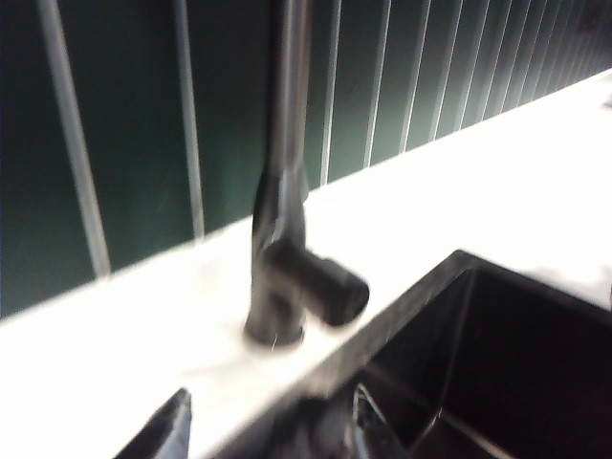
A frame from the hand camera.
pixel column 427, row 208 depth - 22.2 in.
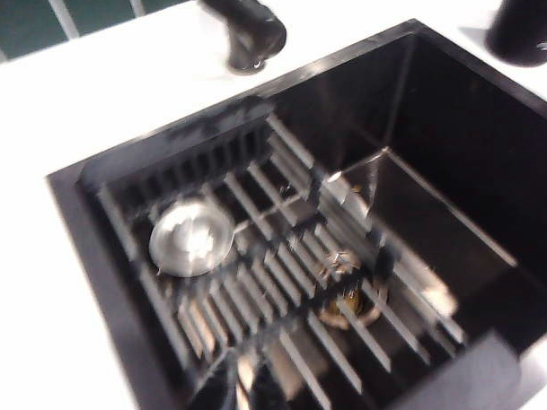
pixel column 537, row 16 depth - 17.0 in.
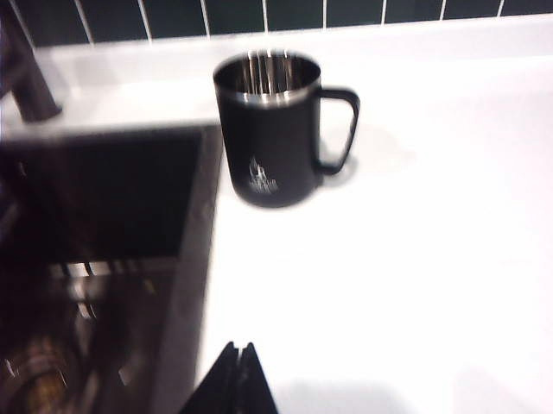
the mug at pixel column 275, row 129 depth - 11.5 in.
